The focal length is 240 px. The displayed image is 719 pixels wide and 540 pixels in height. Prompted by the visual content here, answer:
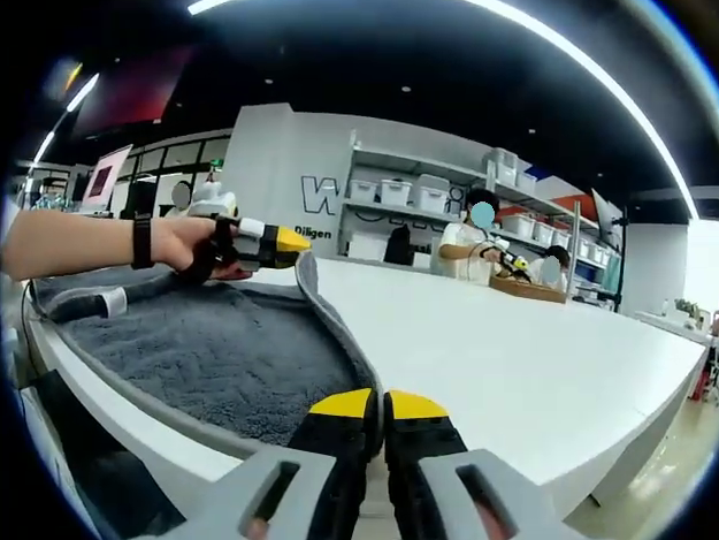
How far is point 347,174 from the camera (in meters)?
2.245

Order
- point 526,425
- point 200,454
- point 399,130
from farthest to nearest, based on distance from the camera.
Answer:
point 399,130 → point 526,425 → point 200,454

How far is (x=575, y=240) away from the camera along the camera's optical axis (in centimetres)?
220.9

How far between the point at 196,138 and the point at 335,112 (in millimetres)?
2510

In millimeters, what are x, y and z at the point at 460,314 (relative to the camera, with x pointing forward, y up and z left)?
(404, -80, -181)

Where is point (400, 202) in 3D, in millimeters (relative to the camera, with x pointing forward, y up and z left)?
(2252, 655, -394)

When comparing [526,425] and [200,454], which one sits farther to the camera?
[526,425]

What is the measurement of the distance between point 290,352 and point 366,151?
94.58 inches

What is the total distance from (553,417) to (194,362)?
0.255 m

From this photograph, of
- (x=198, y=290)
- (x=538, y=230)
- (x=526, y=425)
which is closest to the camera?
(x=526, y=425)

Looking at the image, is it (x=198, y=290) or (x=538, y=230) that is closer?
(x=198, y=290)

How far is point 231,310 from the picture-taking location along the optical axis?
248mm

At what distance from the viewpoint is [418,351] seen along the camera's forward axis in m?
0.222

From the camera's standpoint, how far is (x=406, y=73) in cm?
182.6

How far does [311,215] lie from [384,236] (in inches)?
36.15

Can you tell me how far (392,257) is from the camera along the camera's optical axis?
8.514ft

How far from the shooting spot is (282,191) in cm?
275.8

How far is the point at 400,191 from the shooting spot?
7.304ft

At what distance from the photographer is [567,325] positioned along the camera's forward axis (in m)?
0.394

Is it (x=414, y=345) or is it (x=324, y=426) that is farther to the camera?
(x=414, y=345)

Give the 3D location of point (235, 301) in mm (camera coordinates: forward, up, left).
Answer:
(279, -38, 158)

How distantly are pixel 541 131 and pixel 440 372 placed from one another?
133.04 inches

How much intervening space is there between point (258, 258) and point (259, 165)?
2.878 m
